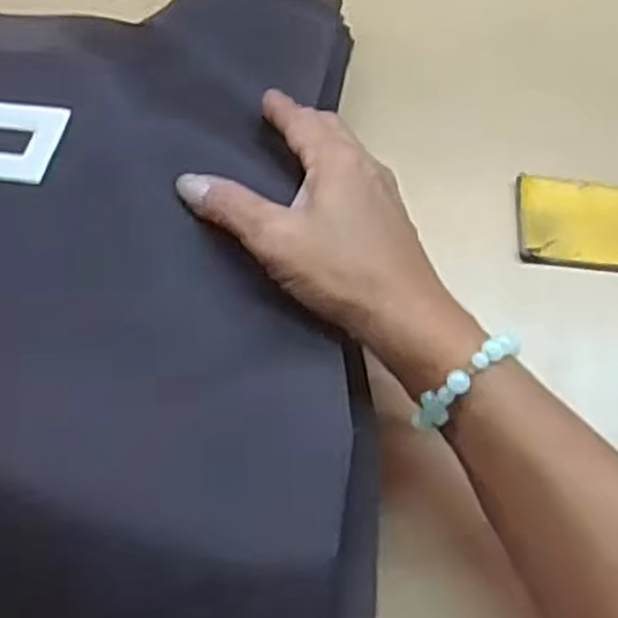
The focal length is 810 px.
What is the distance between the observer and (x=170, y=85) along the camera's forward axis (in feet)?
1.227

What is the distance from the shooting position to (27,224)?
340 millimetres

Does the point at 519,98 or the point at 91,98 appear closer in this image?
the point at 91,98

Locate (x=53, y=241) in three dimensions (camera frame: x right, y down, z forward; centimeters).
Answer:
(-10.9, -2.9, 33.8)

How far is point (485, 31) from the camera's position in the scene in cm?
45.7

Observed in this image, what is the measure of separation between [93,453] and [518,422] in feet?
0.495

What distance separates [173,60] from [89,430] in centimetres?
18.4

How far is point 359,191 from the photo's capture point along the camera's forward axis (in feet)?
1.039

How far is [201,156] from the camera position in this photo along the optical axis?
1.179ft

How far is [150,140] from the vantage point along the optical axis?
0.360 meters

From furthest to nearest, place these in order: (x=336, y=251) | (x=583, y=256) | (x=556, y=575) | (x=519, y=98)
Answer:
1. (x=519, y=98)
2. (x=583, y=256)
3. (x=336, y=251)
4. (x=556, y=575)

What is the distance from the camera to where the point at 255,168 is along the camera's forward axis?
359 millimetres

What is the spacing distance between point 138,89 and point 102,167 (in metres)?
0.047

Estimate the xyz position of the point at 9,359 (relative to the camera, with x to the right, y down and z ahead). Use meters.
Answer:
(-0.119, 0.019, 0.320)

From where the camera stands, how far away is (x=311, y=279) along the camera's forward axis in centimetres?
30.3

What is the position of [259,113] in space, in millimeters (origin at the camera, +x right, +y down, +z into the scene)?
(-23, -93, 373)

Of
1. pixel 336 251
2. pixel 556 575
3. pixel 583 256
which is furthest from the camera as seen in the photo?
pixel 583 256

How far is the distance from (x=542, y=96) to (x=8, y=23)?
296 mm

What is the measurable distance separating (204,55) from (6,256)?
5.32 inches

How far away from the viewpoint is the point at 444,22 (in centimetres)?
46.1

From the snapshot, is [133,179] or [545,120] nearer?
[133,179]

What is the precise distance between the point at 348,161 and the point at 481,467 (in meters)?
0.127

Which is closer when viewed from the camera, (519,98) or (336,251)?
(336,251)
